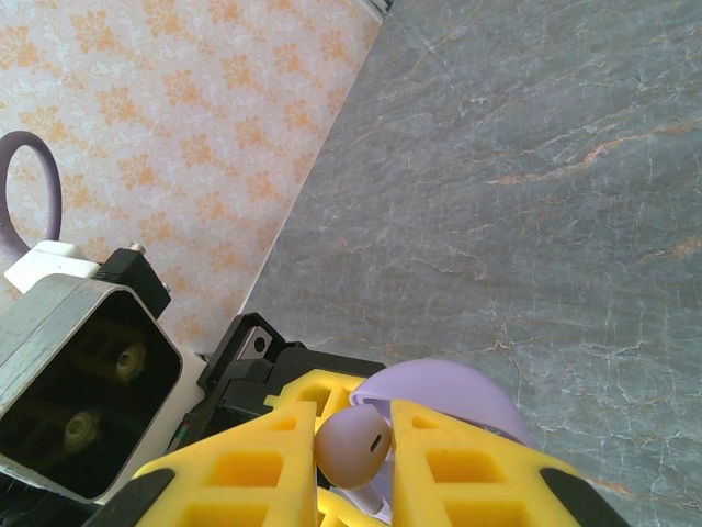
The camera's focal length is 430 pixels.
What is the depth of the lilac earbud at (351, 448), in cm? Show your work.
Actual span ~ 1.6 cm
Endpoints: (345, 490), (358, 406)
Span in pixels = sqrt((358 - 345)**2 + (490 - 406)**2) = 85 px
Depth = focal length * actual span / span in pixels = 430 * 1.6 / 85 = 8.1 cm
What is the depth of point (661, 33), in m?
0.36
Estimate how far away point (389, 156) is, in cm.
57.7
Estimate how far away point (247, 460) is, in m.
0.07
